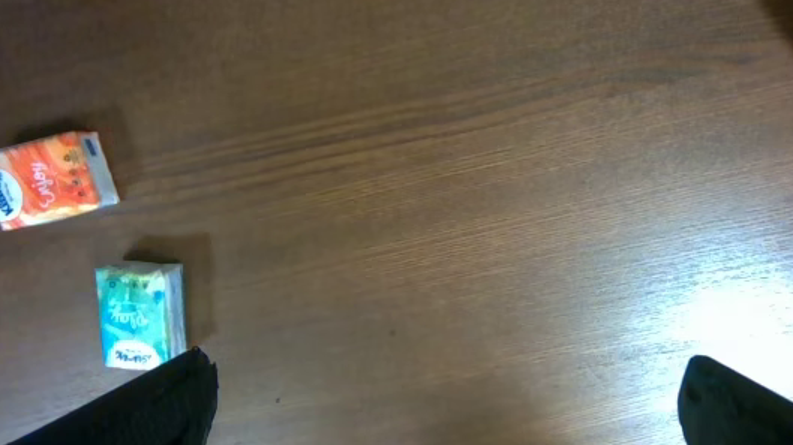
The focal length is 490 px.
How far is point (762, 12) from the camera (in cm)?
32.6
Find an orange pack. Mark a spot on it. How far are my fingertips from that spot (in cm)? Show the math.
Where the fingertips would meet: at (444, 380), depth ≈ 9.5 cm
Orange pack: at (48, 180), depth ≈ 32.9 cm
Ahead = object depth - fingertip depth = 32.9 - 9.5 = 23.4 cm
Right of the fingertips ≈ -27.1 cm
Down from the fingertips ≈ -4.9 cm
Straight-line distance = √(ahead² + right² + down²) = √(23.4² + (-27.1)² + (-4.9)²) = 36.1 cm
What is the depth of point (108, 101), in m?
0.346
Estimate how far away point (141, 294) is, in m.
0.336
